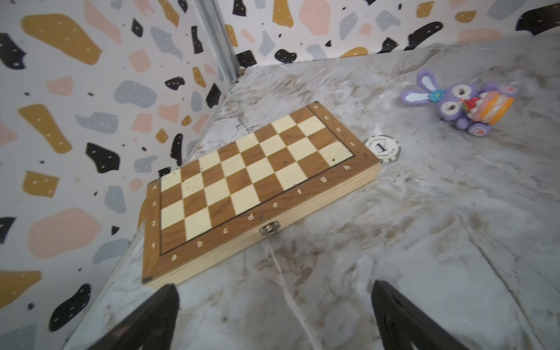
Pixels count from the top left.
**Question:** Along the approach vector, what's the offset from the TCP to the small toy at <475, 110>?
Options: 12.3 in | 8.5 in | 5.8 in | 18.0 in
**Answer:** 5.8 in

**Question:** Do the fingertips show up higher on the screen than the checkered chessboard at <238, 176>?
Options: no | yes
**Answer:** no

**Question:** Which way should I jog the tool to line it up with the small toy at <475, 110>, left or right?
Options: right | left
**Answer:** right

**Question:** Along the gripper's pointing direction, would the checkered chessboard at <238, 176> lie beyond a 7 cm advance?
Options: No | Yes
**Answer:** Yes

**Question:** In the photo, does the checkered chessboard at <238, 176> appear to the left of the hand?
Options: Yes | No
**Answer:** Yes

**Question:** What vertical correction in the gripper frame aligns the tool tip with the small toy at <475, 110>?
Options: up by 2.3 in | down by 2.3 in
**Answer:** up by 2.3 in

